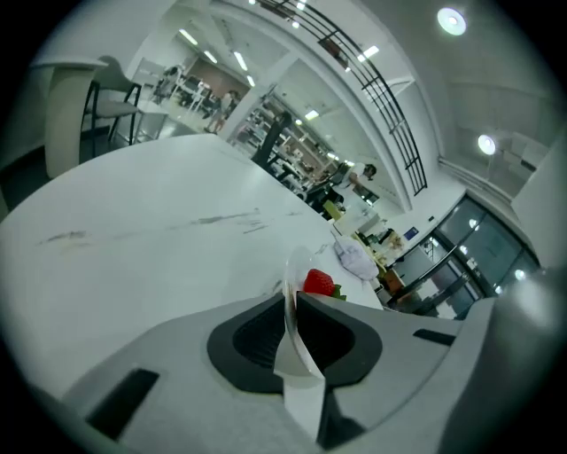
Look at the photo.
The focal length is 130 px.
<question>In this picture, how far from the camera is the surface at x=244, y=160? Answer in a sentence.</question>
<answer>The camera is separated from the surface at x=244, y=160 by 42.7cm.</answer>
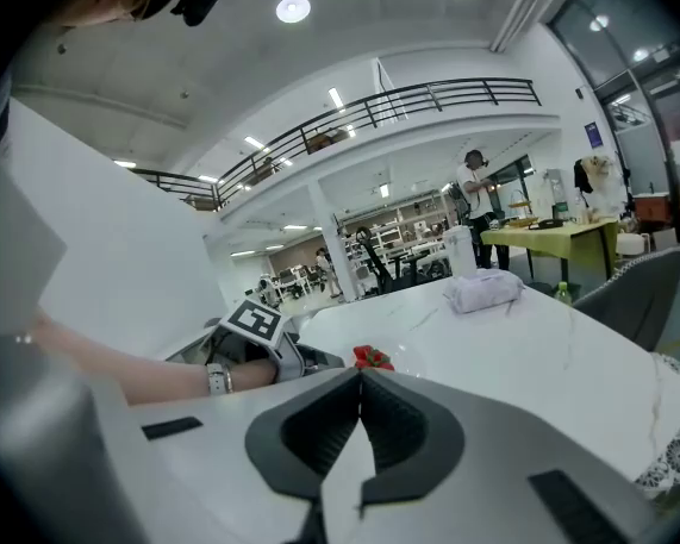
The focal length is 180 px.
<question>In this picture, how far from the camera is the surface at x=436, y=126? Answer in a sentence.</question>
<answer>The camera is separated from the surface at x=436, y=126 by 251.4cm.</answer>
